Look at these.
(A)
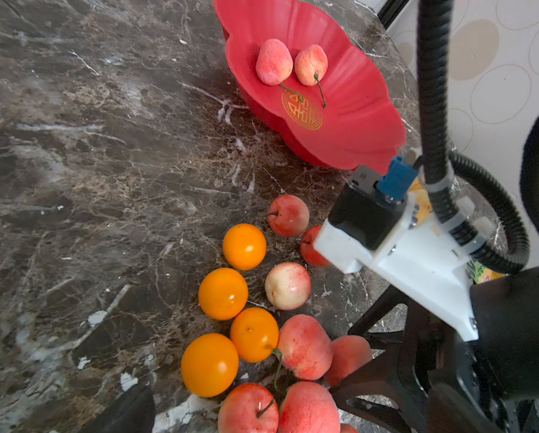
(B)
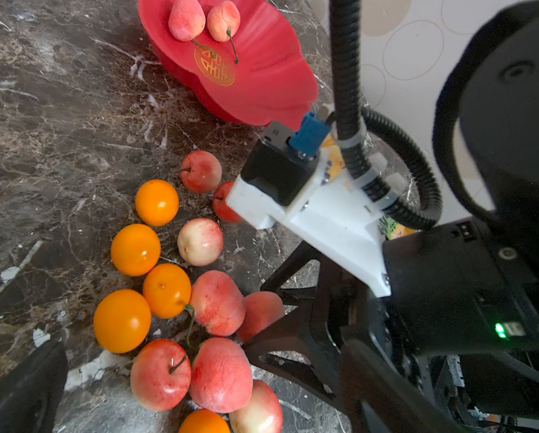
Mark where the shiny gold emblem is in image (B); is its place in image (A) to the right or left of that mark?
right
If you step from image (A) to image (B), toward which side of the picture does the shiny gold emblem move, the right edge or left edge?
left edge
